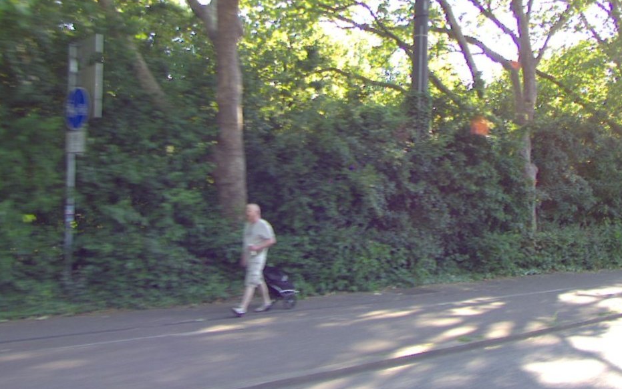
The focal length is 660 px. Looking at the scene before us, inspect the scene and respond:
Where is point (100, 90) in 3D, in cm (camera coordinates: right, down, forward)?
(-344, -163, 1064)

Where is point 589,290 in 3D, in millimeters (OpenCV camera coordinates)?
(5907, 1987, 14721)

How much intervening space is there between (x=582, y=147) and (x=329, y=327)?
15316 mm

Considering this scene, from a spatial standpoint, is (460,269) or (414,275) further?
(460,269)

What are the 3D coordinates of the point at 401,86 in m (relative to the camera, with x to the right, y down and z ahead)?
(2.47, -2.88, 18.92)

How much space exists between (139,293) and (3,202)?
2.64 metres

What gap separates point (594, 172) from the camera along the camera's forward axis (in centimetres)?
2299

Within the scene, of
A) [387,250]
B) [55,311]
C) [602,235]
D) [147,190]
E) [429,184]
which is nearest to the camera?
[55,311]

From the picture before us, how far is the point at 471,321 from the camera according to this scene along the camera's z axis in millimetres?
10039

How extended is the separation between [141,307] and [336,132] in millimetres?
6851

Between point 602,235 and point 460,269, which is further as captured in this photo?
point 602,235

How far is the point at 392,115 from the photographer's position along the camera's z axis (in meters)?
15.2

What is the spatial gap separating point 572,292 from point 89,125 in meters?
10.3

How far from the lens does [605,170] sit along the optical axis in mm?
23306

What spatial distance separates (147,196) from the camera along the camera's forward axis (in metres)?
10.9

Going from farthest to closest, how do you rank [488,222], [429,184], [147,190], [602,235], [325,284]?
[602,235] > [488,222] > [429,184] > [325,284] > [147,190]

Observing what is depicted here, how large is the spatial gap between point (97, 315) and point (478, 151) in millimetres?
11279

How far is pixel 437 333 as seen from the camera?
8847mm

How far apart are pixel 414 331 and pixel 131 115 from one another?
581 cm

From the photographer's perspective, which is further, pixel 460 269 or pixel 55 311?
pixel 460 269

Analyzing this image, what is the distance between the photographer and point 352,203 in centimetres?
1471

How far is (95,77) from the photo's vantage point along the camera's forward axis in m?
10.9

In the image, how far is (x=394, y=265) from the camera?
1493 cm
